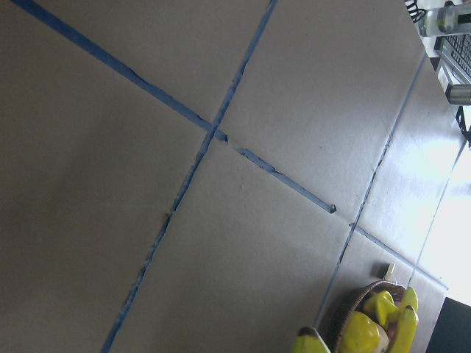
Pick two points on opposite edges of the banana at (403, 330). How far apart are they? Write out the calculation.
Real span ≈ 3.6 cm
Edges: (397, 328), (414, 334)
Apparent span = √((414 − 397)² + (334 − 328)²) = 18 px
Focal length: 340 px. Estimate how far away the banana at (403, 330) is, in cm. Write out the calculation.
Distance from the camera = focal length × real span ÷ apparent span = 340 × 3.6 ÷ 18 = 68.0 cm
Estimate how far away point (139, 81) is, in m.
0.326
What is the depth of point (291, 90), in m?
0.467
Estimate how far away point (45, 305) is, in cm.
30.9
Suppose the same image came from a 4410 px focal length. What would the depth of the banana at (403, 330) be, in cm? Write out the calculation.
Distance from the camera = focal length × real span ÷ apparent span = 4410 × 3.6 ÷ 18 = 882.0 cm
